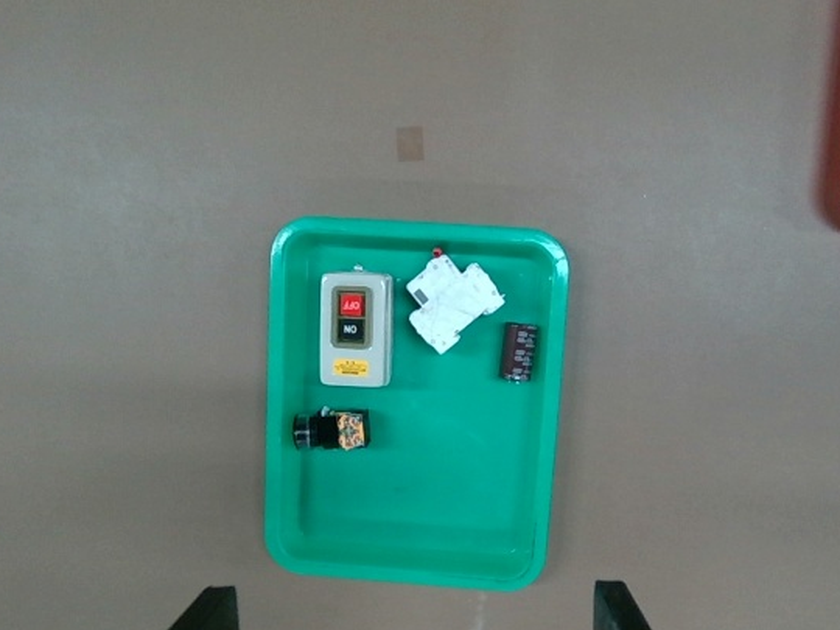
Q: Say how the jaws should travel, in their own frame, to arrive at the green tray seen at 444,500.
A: left by 0.3 centimeters / down by 10.2 centimeters / forward by 41.0 centimeters
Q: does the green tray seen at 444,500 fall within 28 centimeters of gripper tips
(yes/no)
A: no
